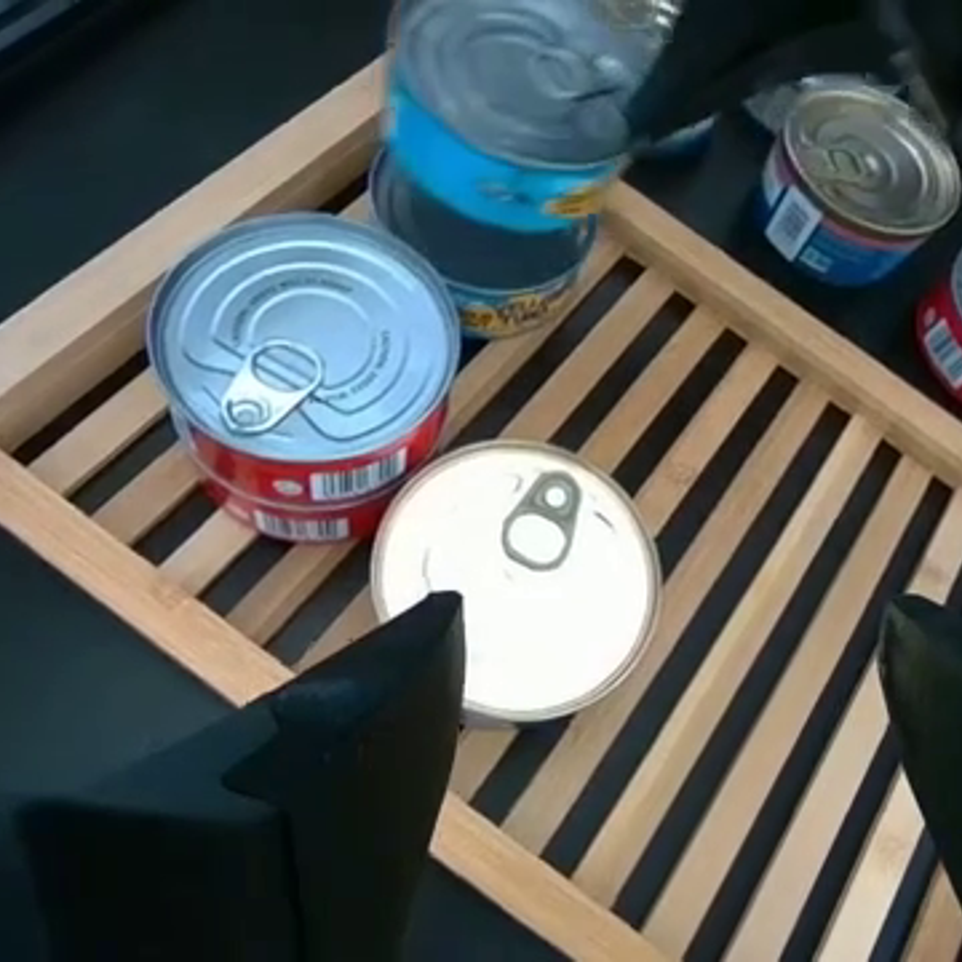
Hey, the gripper's getting a bit close to the red-labelled tin located at (x=303, y=362) — which way should it scoot sideways to line up?
=> left
With respect to the picture, does the red-labelled tin located at (x=303, y=362) head down or up to reach the cream-lidded tin located at (x=522, y=578)?
=> down
The red-labelled tin located at (x=303, y=362) is the target. Which way does the blue-and-yellow tin located at (x=495, y=255) have to move in the image to reach it, right or left?
=> left
The cream-lidded tin located at (x=522, y=578) doesn't move. Which way, right or left, does the red-labelled tin located at (x=303, y=362) need to travel in the image to reach it?
=> right
Toward the blue-and-yellow tin located at (x=495, y=255) in the image: is the cream-lidded tin located at (x=522, y=578) moved up or down?
=> up
